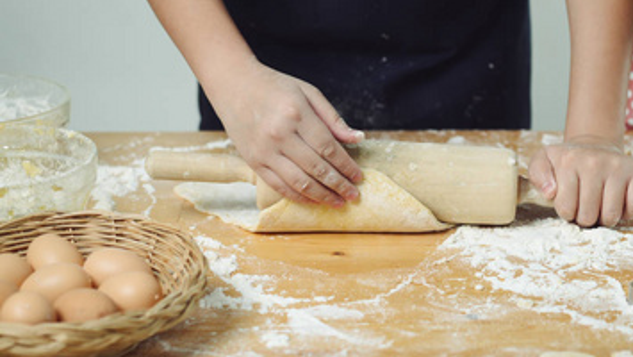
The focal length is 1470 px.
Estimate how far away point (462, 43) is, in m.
1.78
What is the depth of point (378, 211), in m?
1.39
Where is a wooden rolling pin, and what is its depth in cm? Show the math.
Position in the image: (405, 165)
Opposite edges: (145, 165), (551, 204)
Size in the image = sqrt((551 - 145)**2 + (204 - 165)**2) = 408 px
Real size ~ 39.5 cm
Depth = focal length * real size / size in the image = 1470 * 39.5 / 408 = 142.3 cm
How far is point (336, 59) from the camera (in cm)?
172.9
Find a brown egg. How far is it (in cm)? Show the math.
Position in the image: (56, 281)
Opposite edges: (20, 288), (88, 275)
Size in the image = sqrt((88 - 20)**2 + (288 - 275)**2) = 69 px
Real size ~ 5.5 cm
Depth = focal length * real size / size in the image = 1470 * 5.5 / 69 = 117.2 cm
